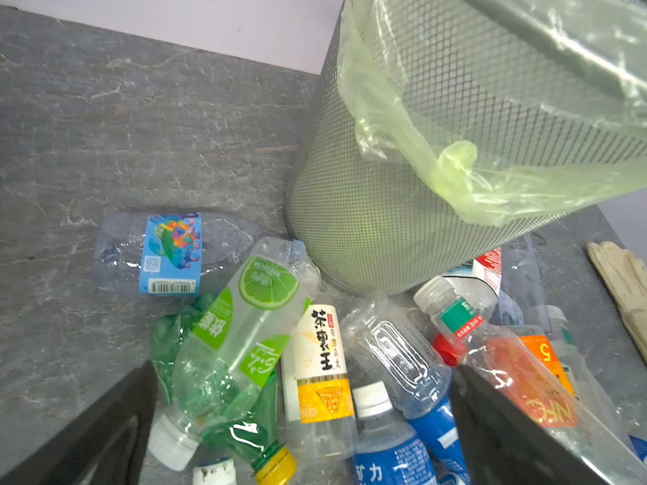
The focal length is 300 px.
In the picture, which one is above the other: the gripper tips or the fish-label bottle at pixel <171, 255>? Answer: The fish-label bottle at pixel <171, 255>
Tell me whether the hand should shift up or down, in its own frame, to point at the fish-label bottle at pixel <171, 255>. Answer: Down
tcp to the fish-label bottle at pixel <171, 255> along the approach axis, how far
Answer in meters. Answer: 0.155 m
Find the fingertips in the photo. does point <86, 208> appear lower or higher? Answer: Higher
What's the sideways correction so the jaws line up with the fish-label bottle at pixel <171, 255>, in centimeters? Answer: Left by 10.4 cm
